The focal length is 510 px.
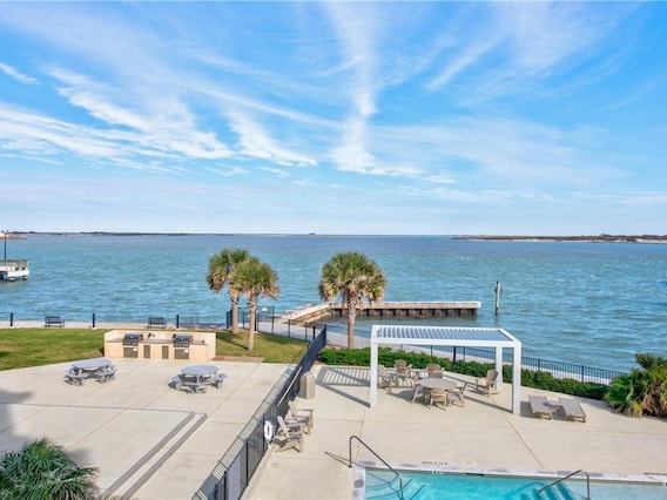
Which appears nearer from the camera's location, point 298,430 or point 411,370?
point 298,430

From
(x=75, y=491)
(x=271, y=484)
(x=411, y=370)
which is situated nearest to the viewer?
(x=75, y=491)

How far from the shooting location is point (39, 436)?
13129 mm

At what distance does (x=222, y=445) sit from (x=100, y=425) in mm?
3677

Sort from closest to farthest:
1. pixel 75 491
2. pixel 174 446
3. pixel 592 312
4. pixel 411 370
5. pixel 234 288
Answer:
pixel 75 491 → pixel 174 446 → pixel 411 370 → pixel 234 288 → pixel 592 312

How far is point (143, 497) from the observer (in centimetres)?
1013

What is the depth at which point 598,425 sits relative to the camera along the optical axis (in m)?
14.2

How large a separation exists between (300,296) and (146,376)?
1692 inches

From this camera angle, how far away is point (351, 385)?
18300 mm

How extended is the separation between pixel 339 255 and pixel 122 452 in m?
13.5

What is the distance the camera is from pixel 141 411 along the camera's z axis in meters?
15.1

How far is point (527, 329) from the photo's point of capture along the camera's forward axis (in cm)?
4291

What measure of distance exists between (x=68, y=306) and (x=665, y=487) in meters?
53.2

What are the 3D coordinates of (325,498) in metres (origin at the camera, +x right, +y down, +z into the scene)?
(-0.15, 4.87, 10.08)

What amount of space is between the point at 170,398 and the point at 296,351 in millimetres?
7989

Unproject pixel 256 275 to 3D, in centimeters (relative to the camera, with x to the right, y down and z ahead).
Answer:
(-339, 112, 2280)

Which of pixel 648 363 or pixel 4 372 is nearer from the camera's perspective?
pixel 648 363

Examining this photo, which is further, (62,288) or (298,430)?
(62,288)

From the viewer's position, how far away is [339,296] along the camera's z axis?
2445 centimetres

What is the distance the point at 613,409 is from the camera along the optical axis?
1556 cm

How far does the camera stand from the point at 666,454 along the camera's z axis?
1228 cm

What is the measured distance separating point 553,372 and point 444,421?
8509mm

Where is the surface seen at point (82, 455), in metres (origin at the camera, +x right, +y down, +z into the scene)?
(-5.76, 4.74, 11.96)
